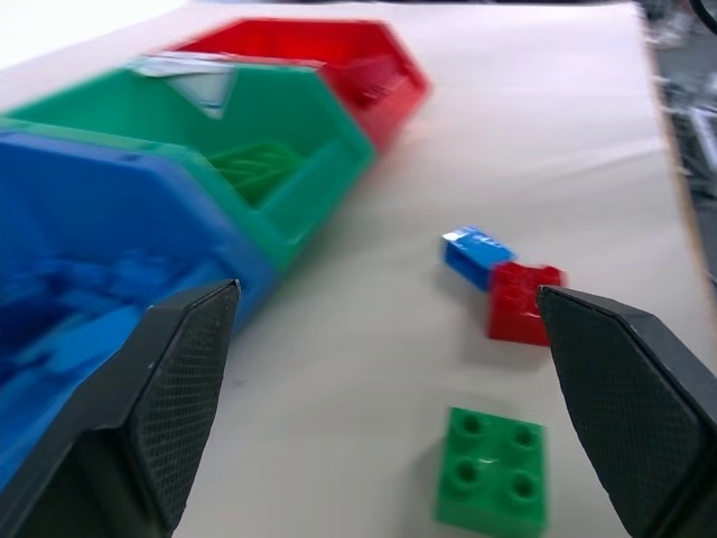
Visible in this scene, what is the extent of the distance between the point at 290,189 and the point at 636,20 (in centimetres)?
61.2

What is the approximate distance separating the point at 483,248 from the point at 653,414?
0.551ft

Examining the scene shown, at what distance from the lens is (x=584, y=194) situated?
28.6 cm

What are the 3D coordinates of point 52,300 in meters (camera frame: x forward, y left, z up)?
(0.219, 0.153, -0.015)

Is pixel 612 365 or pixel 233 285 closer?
pixel 612 365

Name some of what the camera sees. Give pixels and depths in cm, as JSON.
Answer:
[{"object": "green studded brick", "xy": [493, 470], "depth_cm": 13.6}]

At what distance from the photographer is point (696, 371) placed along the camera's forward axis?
6.4 cm

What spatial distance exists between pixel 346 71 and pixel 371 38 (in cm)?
10.2

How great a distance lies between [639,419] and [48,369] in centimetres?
20.4

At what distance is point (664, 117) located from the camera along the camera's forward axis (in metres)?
0.363

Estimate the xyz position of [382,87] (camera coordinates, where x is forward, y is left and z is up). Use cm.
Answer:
(32.2, -1.8, 13.4)

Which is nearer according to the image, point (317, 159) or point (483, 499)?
point (483, 499)

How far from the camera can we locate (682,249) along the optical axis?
0.786 feet

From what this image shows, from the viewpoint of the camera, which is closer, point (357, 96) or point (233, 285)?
point (233, 285)

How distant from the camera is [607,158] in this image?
0.319 m

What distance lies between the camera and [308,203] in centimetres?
23.3

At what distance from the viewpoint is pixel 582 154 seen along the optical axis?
0.327 meters

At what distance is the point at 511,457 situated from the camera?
0.137m
